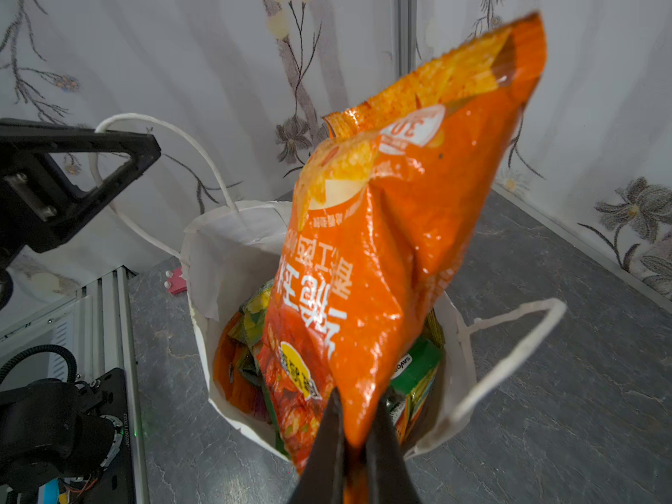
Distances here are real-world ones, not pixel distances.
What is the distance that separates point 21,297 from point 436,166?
0.79 m

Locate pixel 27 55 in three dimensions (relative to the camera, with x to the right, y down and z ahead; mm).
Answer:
(-395, -237, 388)

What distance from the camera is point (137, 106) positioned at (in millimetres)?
473

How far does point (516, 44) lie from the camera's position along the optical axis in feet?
0.19

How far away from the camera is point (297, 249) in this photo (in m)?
0.11

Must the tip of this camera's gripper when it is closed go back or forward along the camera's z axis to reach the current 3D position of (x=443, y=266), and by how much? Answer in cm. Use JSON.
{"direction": "back", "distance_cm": 2.7}

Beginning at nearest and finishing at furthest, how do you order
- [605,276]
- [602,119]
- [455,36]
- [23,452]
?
[23,452] < [602,119] < [605,276] < [455,36]

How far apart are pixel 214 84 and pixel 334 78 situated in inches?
9.46

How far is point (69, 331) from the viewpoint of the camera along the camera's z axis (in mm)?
556

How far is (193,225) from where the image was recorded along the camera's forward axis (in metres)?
0.27

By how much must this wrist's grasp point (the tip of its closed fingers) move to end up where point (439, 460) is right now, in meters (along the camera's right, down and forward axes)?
(0.118, 0.184, 0.242)

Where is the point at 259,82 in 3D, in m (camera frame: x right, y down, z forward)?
(-0.141, -0.297, 0.532)

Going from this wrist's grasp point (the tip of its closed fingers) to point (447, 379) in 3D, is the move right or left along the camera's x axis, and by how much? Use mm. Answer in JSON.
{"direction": "right", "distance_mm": 74}

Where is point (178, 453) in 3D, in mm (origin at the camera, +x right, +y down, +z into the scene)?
(-212, 254, 411)

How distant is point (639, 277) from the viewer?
1.376ft

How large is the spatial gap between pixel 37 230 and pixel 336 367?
211mm

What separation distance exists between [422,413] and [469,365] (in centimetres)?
6.4

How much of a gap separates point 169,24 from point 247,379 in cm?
48.2

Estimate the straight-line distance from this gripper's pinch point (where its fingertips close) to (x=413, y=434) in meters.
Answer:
0.14

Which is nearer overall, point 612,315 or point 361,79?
point 612,315

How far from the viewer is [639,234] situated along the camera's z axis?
397mm

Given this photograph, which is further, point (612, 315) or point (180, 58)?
point (180, 58)

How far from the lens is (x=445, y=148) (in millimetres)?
65

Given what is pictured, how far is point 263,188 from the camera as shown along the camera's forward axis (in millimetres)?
677

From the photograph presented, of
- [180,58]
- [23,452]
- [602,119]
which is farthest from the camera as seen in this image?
[180,58]

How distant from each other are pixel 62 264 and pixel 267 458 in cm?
51.4

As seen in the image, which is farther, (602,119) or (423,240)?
(602,119)
